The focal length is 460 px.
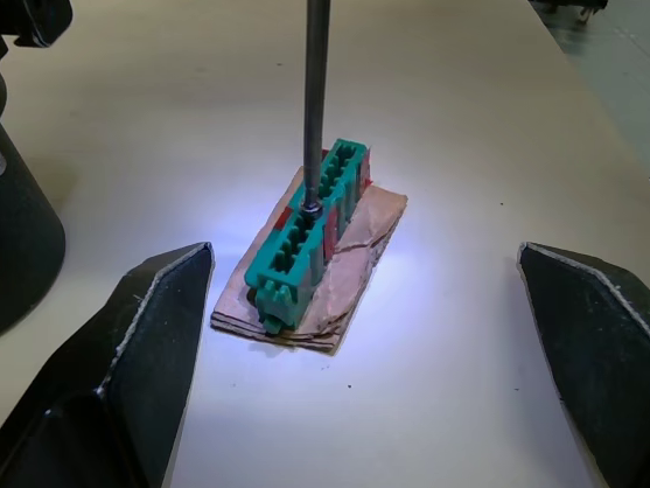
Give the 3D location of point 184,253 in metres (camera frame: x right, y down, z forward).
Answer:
(-0.028, 0.002, 0.092)

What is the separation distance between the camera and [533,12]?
20.1cm

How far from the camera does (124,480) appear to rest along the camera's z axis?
0.067 meters

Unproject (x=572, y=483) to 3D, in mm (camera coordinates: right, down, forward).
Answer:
(43, 42, 81)

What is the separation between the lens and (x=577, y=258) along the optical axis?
0.085 m

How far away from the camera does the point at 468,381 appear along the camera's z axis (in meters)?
0.093

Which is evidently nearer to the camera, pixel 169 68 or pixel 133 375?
pixel 133 375

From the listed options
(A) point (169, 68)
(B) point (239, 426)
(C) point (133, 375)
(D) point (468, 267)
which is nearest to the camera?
(C) point (133, 375)

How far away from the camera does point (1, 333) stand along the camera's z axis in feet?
0.318

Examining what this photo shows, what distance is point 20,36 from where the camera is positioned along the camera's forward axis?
8.2cm

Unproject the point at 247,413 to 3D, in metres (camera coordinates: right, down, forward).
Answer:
(-0.015, 0.032, 0.088)

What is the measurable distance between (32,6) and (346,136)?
8.4cm

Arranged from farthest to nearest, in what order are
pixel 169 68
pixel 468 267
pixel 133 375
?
pixel 169 68
pixel 468 267
pixel 133 375

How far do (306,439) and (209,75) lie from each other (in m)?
0.125

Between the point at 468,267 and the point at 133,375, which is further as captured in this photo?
the point at 468,267

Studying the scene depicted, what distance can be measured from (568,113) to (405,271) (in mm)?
92

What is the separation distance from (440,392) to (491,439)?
0.040 feet

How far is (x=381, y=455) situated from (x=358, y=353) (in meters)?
0.020

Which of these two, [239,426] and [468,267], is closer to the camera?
[239,426]

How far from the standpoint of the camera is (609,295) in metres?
0.072

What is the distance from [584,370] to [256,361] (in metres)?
0.061

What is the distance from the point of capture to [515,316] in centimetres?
10.2

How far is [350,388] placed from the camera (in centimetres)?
9.2
